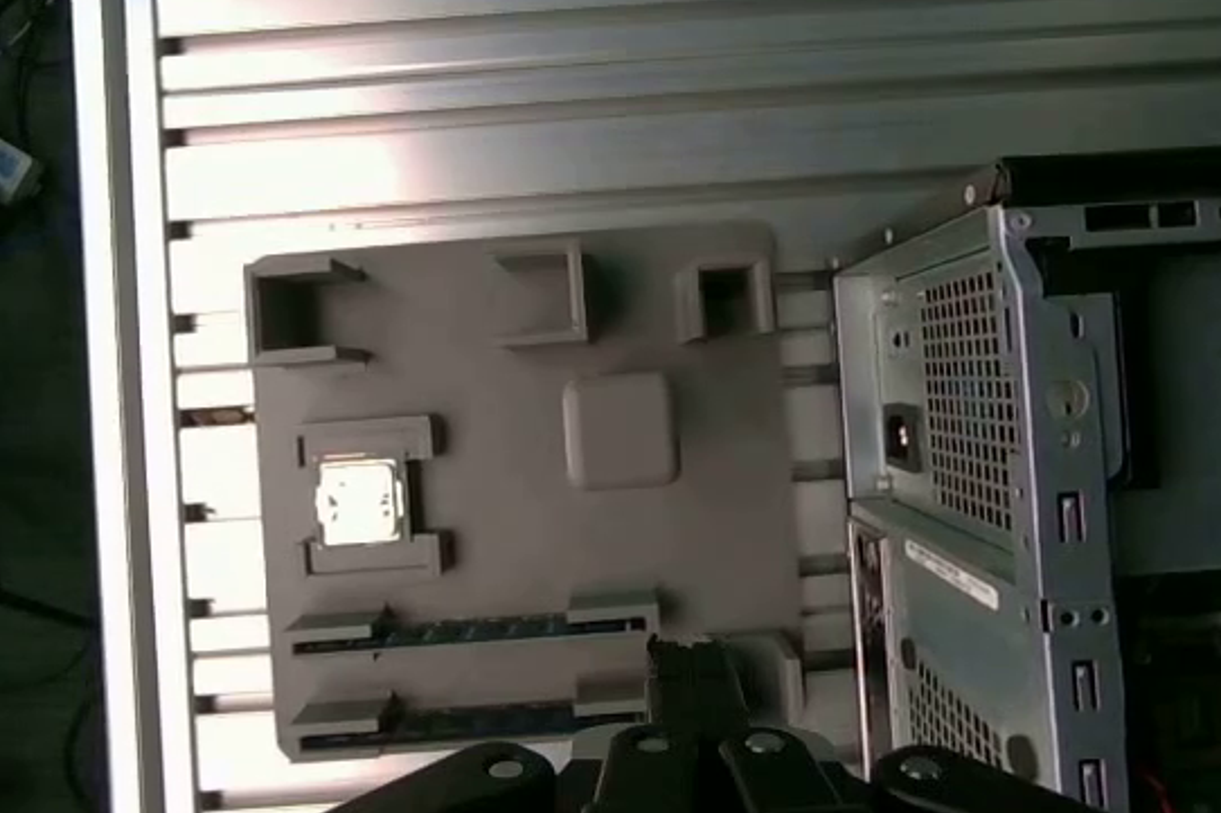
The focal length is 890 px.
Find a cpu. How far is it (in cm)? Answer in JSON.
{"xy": [359, 501], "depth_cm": 35.1}
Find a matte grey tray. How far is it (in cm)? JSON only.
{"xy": [469, 372], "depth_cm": 36.5}
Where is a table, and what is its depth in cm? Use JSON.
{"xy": [580, 14], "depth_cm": 37.9}
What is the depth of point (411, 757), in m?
0.358
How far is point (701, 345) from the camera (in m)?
0.367
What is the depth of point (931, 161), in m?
0.378
